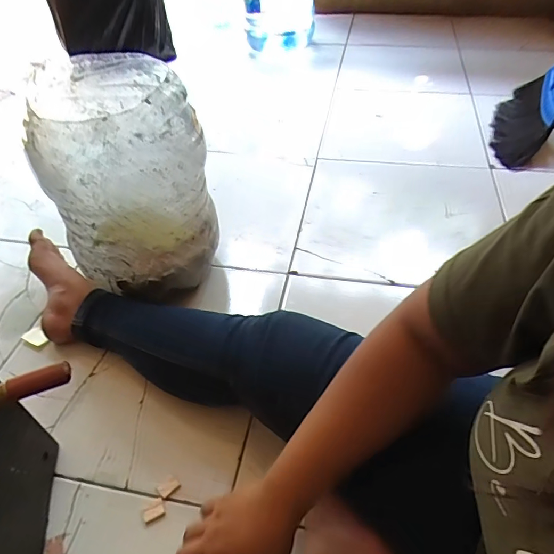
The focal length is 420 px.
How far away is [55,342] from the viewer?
2.168 feet

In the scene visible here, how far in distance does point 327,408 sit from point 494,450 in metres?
0.18

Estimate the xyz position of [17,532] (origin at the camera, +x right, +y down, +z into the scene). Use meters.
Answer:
(-0.271, 0.267, 0.440)

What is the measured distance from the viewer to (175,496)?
20.09 inches

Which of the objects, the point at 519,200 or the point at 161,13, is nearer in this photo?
the point at 519,200

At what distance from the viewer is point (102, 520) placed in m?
0.49

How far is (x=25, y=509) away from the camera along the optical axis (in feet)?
1.50

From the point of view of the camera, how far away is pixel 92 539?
0.48m

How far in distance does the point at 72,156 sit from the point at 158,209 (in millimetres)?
122

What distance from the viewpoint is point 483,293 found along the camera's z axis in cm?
27.1

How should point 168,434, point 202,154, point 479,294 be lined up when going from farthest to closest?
point 202,154
point 168,434
point 479,294

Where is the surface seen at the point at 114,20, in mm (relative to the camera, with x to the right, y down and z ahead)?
(-491, -776, 1273)

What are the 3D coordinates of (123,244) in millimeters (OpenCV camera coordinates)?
(-220, -47, 602)

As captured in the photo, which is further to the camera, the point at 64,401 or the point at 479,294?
the point at 64,401

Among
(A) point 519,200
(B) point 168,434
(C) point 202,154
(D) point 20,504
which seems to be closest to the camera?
(D) point 20,504

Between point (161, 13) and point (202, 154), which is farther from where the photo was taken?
point (161, 13)

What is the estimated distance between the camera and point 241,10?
4.592 ft

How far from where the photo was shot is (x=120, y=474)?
53.3 centimetres

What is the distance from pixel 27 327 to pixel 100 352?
147mm

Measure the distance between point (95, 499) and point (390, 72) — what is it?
1427mm

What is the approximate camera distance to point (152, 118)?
52.0cm

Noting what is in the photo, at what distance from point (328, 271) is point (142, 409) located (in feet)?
1.24

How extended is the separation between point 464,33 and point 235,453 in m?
2.02
